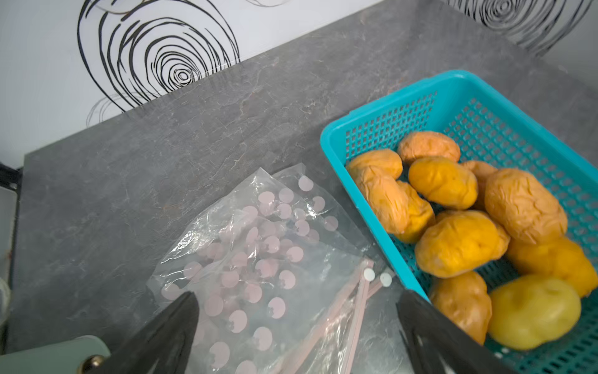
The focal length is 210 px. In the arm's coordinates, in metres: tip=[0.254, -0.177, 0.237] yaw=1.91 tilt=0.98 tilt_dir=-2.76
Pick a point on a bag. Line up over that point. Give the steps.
Bag: pixel (258, 252)
Going straight down, the gripper lands at: (307, 311)
Gap right in the picture: about -0.074 m
Gap up in the picture: about 0.076 m
Picture right, in the arm's axes = (cos(yaw), sin(yaw)) = (cos(1.91), sin(1.91)) = (-0.333, 0.943)
Picture up, in the arm's axes = (-sin(yaw), cos(yaw)) = (-0.943, -0.333)
Move = gap right * picture right + gap up * picture up = -0.074 * (-0.333, 0.943) + 0.076 * (-0.943, -0.333) = (-0.047, -0.095) m
Goal = tip + move = (0.254, -0.177) + (-0.047, -0.095) = (0.207, -0.272) m
Distance to move = sqrt((-0.047)^2 + (-0.095)^2) = 0.106 m
Already lined up (within 0.02 m)? 0.106 >= 0.02, so no
